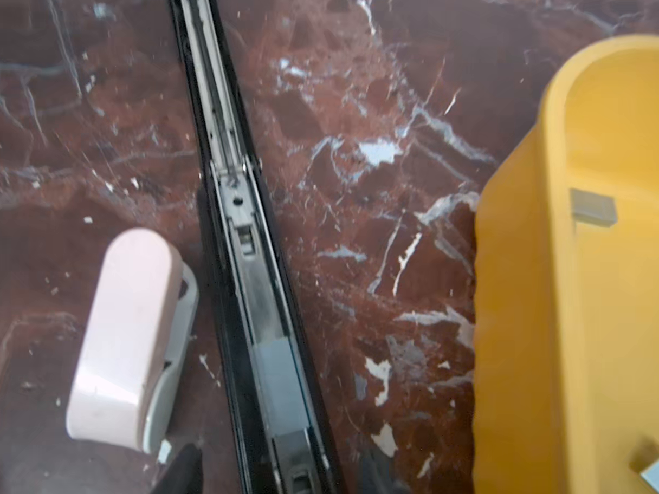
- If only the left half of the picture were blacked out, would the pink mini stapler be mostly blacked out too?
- Yes.
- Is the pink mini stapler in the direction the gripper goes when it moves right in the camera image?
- No.
